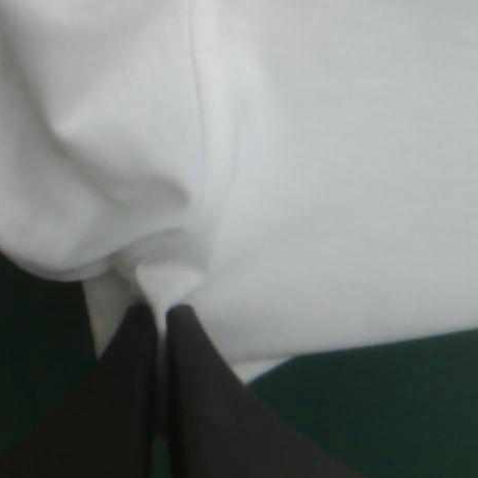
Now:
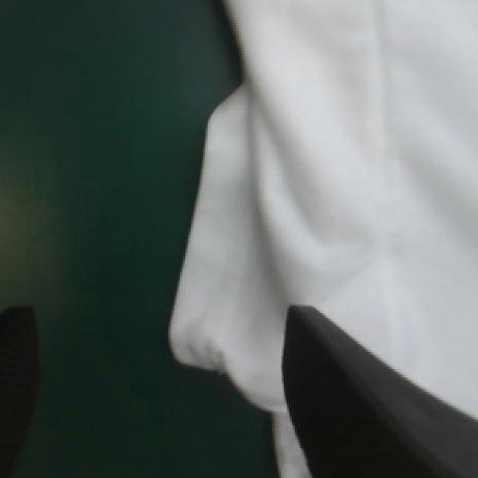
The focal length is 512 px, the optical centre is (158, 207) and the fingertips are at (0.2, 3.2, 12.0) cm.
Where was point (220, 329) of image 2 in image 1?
out of view
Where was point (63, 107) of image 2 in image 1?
out of view
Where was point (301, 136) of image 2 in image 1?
out of view
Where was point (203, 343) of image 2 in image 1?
out of view
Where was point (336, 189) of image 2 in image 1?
out of view
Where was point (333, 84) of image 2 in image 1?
out of view
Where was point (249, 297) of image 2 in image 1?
[10, 105]
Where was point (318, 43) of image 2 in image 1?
out of view
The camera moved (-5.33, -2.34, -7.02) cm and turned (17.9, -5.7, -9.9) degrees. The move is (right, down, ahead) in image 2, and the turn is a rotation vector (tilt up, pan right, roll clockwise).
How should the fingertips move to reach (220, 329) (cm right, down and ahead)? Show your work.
Match in image 1: out of view, so can't triangulate
Depth ≈ 19.0 cm
Right of the camera = (x − centre x) × depth / focal length = (220 − 158) × 19.0 / 512 = 2.3 cm
Down from the camera = (y − centre y) × depth / focal length = (329 − 207) × 19.0 / 512 = 4.5 cm
From the fingertips = (right, down, depth) − fingertips = (2.3, 4.5, 19.0) − (0.2, 3.2, 12.0) = (2.1, 1.3, 7.0) cm
Would closing now pinch that exact spot? no
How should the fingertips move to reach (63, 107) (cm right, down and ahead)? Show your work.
Match in image 1: out of view, so can't triangulate
Depth ≈ 19.3 cm
Right of the camera = (x − centre x) × depth / focal length = (63 − 158) × 19.3 / 512 = -3.6 cm
Down from the camera = (y − centre y) × depth / focal length = (107 − 207) × 19.3 / 512 = -3.8 cm
From the fingertips = (right, down, depth) − fingertips = (-3.6, -3.8, 19.3) − (0.2, 3.2, 12.0) = (-3.8, -7.0, 7.3) cm
Would closing now pinch that exact spot? no
